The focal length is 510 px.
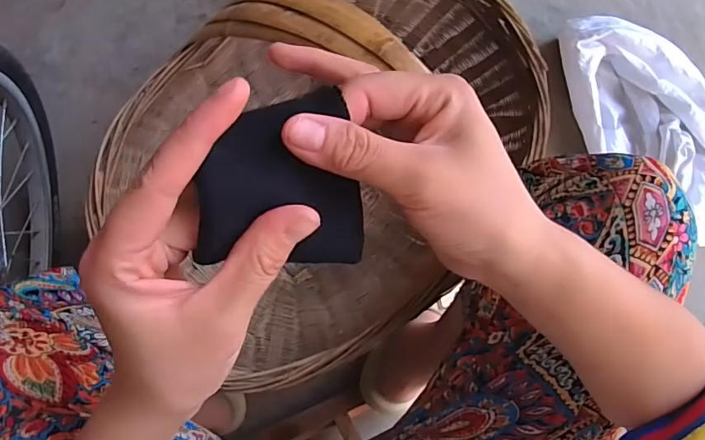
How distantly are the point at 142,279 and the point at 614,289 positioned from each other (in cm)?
20.7

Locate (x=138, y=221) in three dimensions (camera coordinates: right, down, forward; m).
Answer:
(-0.069, -0.001, 0.156)

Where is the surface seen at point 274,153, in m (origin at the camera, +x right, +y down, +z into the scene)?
(-0.028, -0.025, 0.184)

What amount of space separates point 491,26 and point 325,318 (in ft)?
1.338

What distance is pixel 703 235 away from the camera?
2.324 ft

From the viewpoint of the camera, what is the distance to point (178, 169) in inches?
6.08

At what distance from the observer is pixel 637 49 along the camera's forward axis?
0.674 meters

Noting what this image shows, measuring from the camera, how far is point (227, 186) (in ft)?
0.568

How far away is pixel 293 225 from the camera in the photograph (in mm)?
180

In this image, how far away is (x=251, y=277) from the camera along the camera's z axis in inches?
7.03

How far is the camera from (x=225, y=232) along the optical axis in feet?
0.580

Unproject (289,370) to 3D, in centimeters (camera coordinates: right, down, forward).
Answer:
(-5.8, 14.0, 45.5)

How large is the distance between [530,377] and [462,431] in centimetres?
7.5

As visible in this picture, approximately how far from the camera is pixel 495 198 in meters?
0.192

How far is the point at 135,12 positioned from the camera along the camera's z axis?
26.87 inches
